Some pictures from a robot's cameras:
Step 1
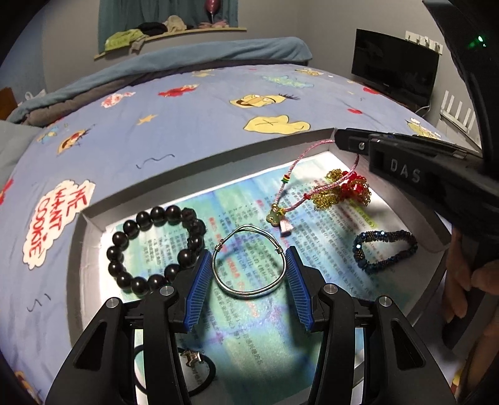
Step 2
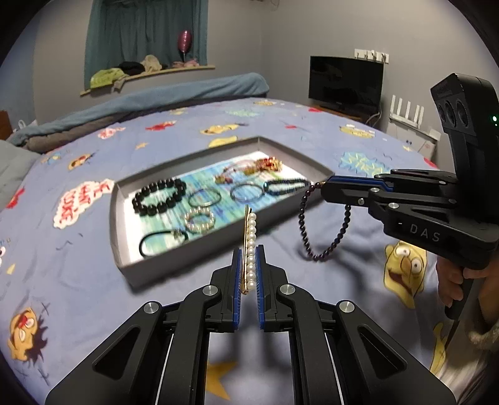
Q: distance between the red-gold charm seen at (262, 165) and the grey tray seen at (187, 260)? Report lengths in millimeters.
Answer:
219
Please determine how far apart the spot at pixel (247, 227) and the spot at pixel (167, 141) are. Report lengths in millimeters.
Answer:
467
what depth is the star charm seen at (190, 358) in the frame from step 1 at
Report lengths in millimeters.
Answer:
87
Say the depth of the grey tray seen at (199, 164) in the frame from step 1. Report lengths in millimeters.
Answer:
165
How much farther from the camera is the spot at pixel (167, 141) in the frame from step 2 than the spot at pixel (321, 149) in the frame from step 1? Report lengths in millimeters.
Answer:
272
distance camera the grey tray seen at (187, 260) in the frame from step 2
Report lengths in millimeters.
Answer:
176
